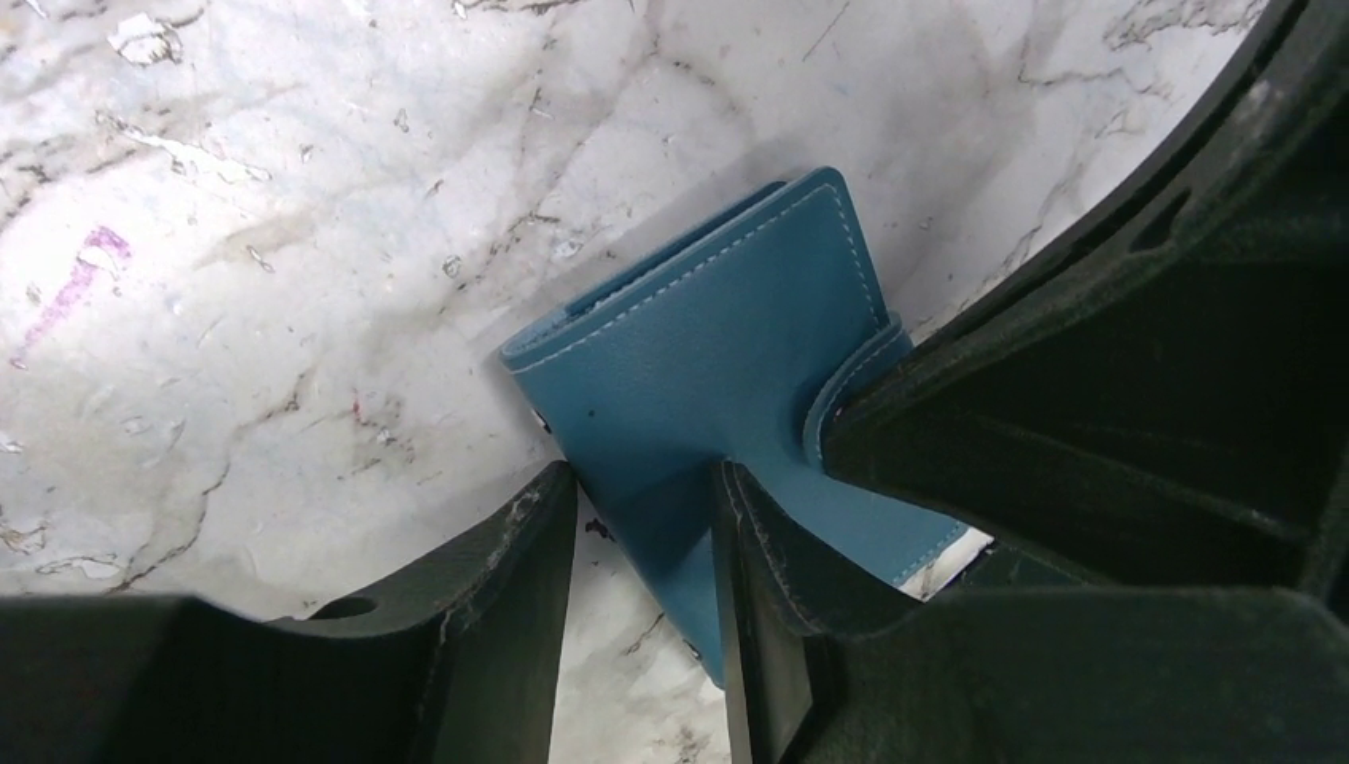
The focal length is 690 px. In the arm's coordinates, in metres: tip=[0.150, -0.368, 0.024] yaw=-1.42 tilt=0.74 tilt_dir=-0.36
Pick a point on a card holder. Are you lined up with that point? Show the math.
Card holder: at (700, 335)
Going straight down, the gripper lands at: (647, 477)
Offset right in the image ≈ 0.008 m
Offset up in the image ≈ 0.032 m
Image right, in the arm's axes = (cos(yaw), sin(yaw)) = (cos(-1.42), sin(-1.42)) = (0.150, -0.989)
Image up, in the arm's axes = (-sin(yaw), cos(yaw)) = (0.989, 0.150)
Move = offset right * image right + offset up * image up = 0.008 * (0.150, -0.989) + 0.032 * (0.989, 0.150) = (0.033, -0.003) m
Target = tip + move = (0.150, -0.368) + (0.033, -0.003) = (0.183, -0.371) m
Distance to move = sqrt(0.033^2 + (-0.003)^2) = 0.033 m
Lined up (within 0.02 m)? 0.033 >= 0.02, so no
